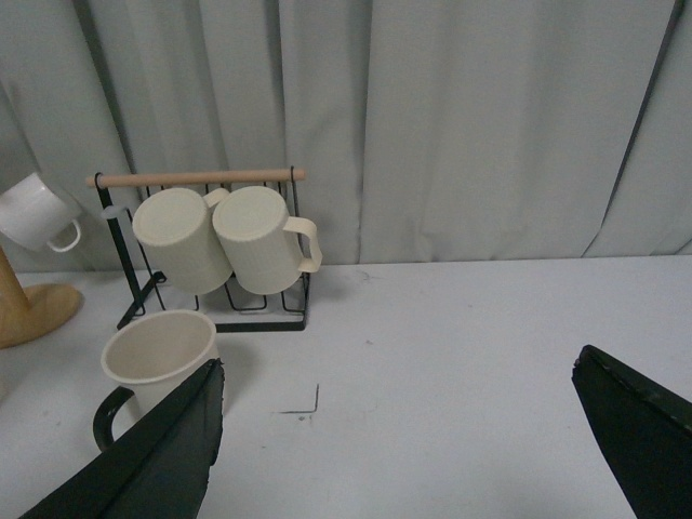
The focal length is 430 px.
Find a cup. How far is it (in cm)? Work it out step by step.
Pixel: (35, 213)
Edges: (19, 243), (57, 197)
Size in pixels = sqrt((57 - 19)^2 + (243 - 197)^2) = 60 px
Real size ≈ 6.7 cm
Depth = focal length * real size / size in pixels = 430 * 6.7 / 60 = 48.0 cm
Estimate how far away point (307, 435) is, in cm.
38.9
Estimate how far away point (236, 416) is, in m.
0.409
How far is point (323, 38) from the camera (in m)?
0.454
